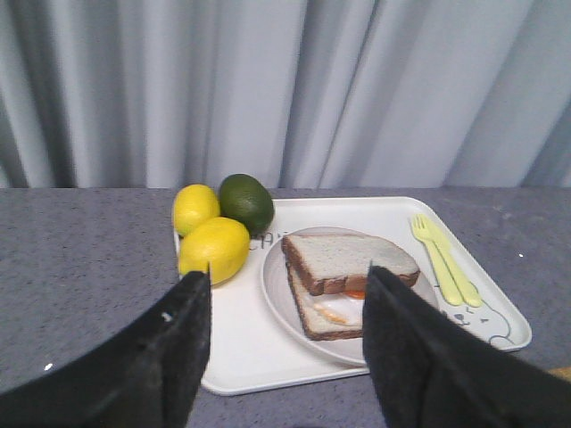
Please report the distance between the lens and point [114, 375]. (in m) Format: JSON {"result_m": 0.068}
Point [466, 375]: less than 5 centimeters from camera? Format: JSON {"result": false}
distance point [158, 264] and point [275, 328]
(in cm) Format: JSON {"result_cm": 14.9}
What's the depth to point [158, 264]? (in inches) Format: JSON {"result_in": 19.2}
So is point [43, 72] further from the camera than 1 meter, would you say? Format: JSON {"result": false}
